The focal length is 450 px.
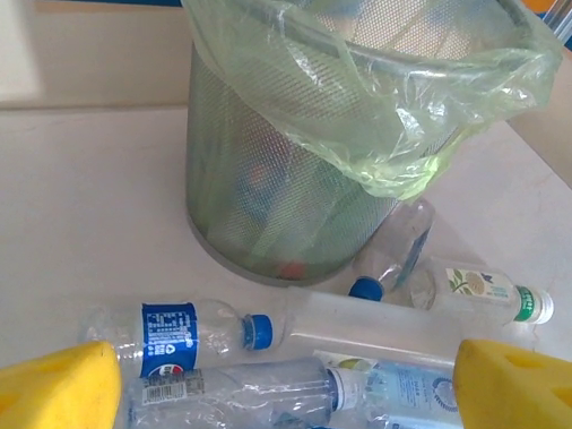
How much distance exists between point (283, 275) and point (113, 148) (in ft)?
0.859

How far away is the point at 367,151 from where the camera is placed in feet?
0.915

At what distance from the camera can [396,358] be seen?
0.390 metres

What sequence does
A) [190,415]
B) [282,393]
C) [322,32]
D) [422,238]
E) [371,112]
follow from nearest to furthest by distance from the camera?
[322,32]
[371,112]
[190,415]
[282,393]
[422,238]

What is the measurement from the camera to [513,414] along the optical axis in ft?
0.239

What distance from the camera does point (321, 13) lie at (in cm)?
45.7

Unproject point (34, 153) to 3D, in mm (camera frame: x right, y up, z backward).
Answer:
(-285, 69, -493)

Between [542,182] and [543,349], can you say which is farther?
[542,182]

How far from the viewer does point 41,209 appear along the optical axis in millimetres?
449

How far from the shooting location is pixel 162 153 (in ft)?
1.780

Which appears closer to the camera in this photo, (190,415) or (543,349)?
(190,415)

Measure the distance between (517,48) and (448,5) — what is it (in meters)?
0.148

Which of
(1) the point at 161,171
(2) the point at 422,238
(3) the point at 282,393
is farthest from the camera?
(1) the point at 161,171

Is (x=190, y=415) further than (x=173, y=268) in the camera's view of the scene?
No

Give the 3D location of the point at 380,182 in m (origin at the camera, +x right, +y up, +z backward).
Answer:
(0.068, 0.023, -0.324)

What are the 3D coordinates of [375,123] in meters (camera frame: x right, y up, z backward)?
(0.052, 0.053, -0.259)

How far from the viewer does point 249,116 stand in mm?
307

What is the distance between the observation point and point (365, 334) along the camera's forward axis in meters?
0.394

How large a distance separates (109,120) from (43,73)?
0.306ft

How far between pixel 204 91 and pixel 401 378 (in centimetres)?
28.1

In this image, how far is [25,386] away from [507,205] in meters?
0.681

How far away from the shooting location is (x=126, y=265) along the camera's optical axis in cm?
43.3

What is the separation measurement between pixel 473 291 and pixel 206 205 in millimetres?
276
